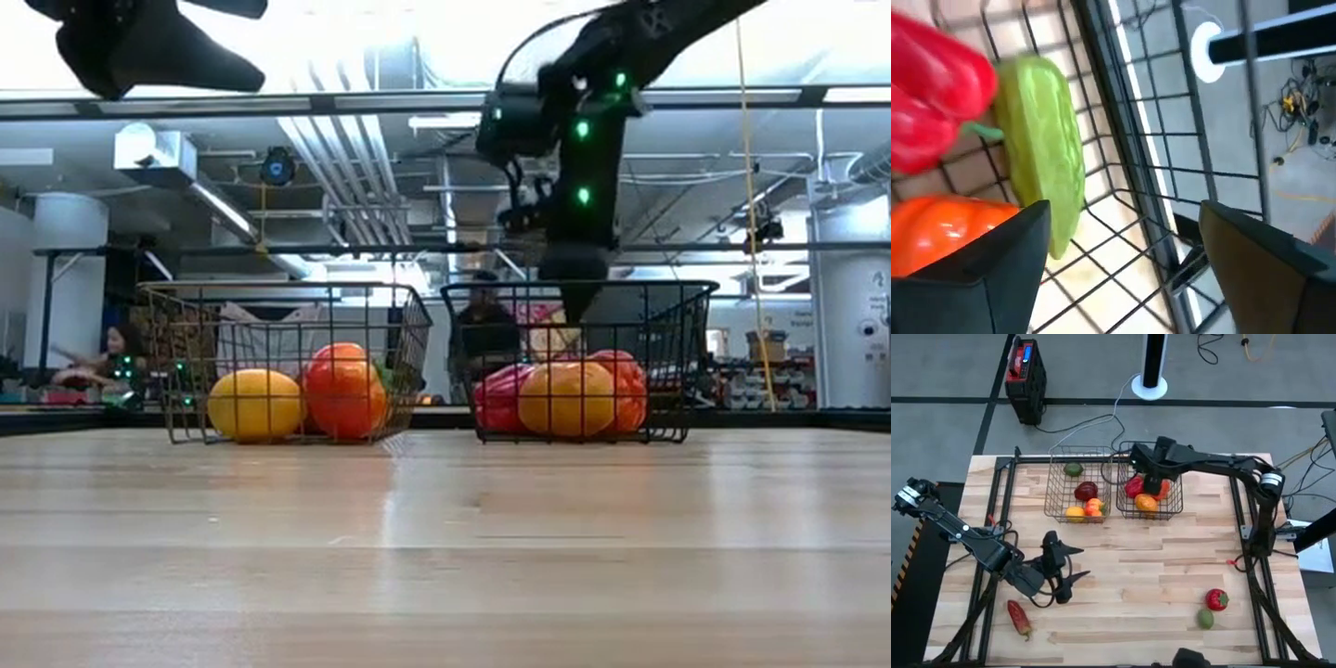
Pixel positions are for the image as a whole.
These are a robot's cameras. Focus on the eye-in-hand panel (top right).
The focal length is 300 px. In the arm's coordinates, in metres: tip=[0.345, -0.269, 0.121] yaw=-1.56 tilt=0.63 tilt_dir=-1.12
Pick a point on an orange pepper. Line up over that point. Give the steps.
Orange pepper: pixel (930, 231)
Spot straight below the gripper: (1044, 184)
Error right in the image ~ -0.061 m
Error up in the image ~ -0.011 m
Image right, in the arm's axes = (cos(yaw), sin(yaw)) = (cos(-1.56), sin(-1.56)) = (0.011, -1.000)
Image up, in the arm's axes = (-sin(yaw), cos(yaw)) = (1.000, 0.011)
Move = error right * image right + error up * image up = -0.061 * (0.011, -1.000) + (-0.011) * (1.000, 0.011) = (-0.012, 0.061) m
Target = tip + move = (0.345, -0.269) + (-0.012, 0.061) = (0.333, -0.208) m
Distance to move = sqrt((-0.012)**2 + 0.061**2) = 0.062 m
Lined up to begin with (within 0.02 m)? 0.062 >= 0.02, so no
